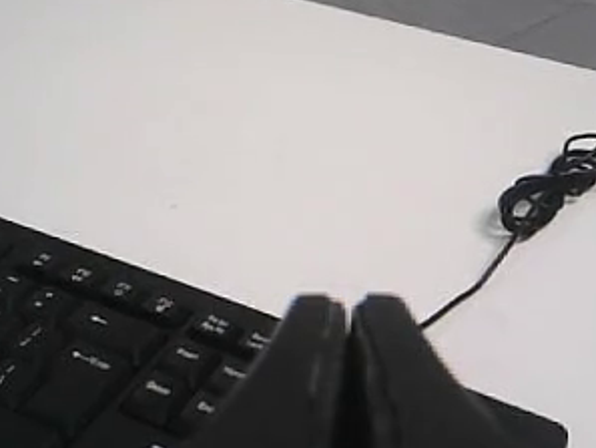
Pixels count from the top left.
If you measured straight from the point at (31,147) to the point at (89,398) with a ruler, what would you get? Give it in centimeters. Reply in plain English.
The point at (89,398) lies at a distance from the point at (31,147) of about 21.7 centimeters.
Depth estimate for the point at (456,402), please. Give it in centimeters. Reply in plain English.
Relative to the camera, the point at (456,402) sits at a depth of 9.0 centimeters.
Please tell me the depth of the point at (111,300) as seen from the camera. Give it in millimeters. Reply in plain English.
The distance between the lens and the point at (111,300) is 394 millimeters.
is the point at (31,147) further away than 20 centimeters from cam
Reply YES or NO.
YES
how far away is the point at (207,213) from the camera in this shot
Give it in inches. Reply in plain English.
The depth of the point at (207,213) is 19.4 inches.
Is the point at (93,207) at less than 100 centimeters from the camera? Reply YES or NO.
YES
